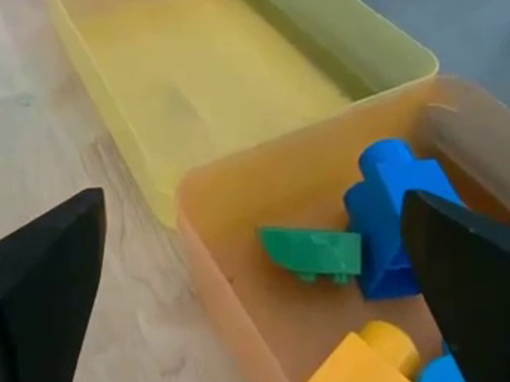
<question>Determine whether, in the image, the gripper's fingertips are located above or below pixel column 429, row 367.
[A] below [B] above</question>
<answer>B</answer>
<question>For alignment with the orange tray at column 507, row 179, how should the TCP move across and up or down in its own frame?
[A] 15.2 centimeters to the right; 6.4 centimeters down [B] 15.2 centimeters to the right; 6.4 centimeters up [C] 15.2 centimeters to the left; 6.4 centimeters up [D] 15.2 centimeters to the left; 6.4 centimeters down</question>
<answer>A</answer>
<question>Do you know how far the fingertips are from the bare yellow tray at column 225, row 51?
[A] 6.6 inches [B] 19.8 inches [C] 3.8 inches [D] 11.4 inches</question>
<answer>D</answer>
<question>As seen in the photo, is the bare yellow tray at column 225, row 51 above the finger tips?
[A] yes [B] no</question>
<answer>A</answer>
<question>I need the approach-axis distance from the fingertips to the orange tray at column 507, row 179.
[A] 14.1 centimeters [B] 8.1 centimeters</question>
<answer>A</answer>
